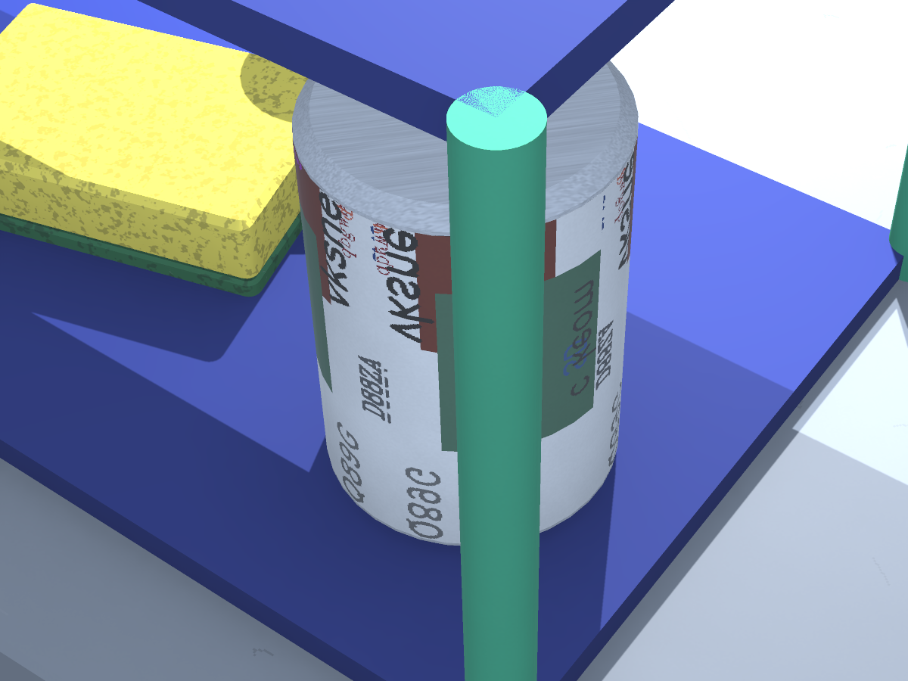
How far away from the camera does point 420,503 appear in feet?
1.398

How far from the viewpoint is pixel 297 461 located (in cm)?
46.0

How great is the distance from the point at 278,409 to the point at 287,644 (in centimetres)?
6.8

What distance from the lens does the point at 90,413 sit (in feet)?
1.551

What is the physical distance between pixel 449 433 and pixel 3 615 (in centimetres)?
12.3

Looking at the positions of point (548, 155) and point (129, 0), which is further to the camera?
point (129, 0)

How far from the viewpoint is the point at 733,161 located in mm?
551

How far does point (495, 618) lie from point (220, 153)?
7.79 inches

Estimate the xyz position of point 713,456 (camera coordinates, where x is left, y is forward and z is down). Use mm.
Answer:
(-65, 458, 29)

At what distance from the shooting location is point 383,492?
431 mm

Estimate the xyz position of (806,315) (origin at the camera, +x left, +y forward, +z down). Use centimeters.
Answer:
(-9.6, 49.2, -0.7)

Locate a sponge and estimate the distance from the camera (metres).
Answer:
[147, 148], 0.504 metres

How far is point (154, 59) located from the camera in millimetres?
532

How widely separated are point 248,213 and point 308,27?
20.0 cm

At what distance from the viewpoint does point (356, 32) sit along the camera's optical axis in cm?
28.7

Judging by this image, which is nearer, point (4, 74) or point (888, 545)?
point (888, 545)

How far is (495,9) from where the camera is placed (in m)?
0.290

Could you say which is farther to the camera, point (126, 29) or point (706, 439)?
point (126, 29)
